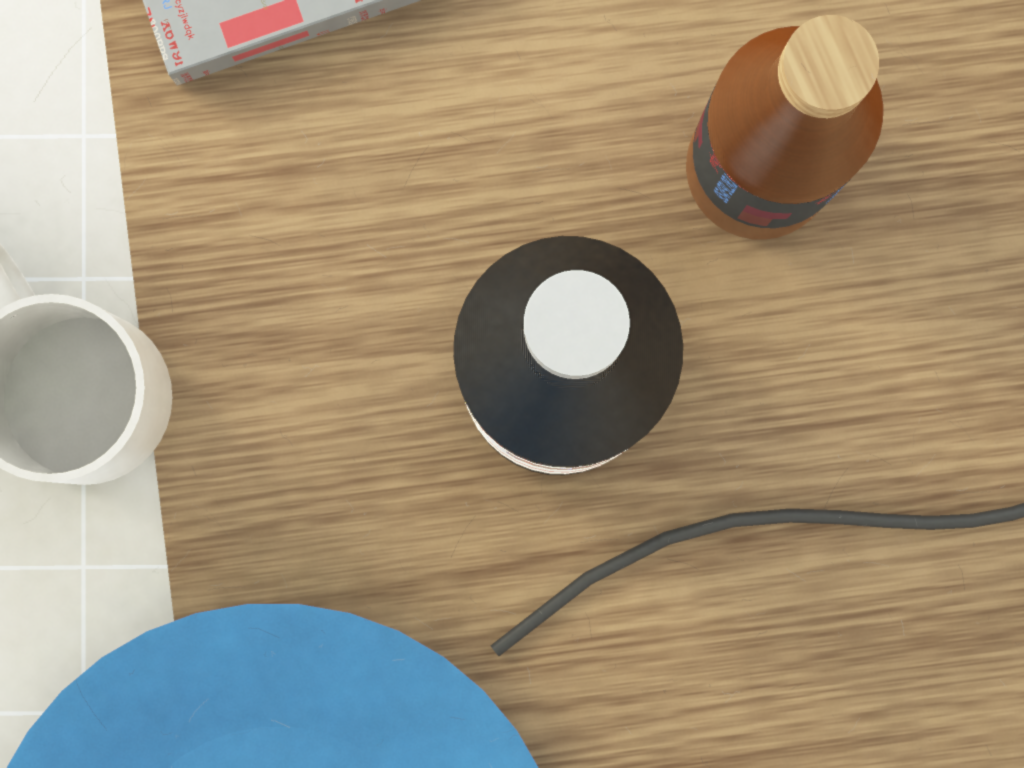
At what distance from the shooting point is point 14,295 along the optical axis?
37.27 inches

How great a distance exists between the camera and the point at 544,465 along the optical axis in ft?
2.815

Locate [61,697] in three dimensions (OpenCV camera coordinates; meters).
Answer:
(-0.176, 0.123, 0.979)

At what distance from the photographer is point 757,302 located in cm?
101.1

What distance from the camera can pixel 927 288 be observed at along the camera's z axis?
101.2 centimetres

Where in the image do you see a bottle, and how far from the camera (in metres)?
(567, 353), 0.709 metres

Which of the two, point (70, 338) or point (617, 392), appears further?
point (70, 338)

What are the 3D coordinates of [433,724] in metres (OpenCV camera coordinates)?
(-0.031, 0.135, 0.988)

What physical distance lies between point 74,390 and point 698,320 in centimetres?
25.3

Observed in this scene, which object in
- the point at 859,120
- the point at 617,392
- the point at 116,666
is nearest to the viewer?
the point at 617,392

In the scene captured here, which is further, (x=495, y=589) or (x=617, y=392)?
(x=495, y=589)

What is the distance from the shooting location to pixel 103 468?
943 millimetres

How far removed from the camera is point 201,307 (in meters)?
1.012

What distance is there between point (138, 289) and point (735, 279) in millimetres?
242

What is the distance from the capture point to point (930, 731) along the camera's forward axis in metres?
1.002

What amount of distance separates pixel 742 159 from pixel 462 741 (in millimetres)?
268

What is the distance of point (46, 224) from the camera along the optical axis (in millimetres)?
1015

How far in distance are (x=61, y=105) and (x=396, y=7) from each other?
0.142m
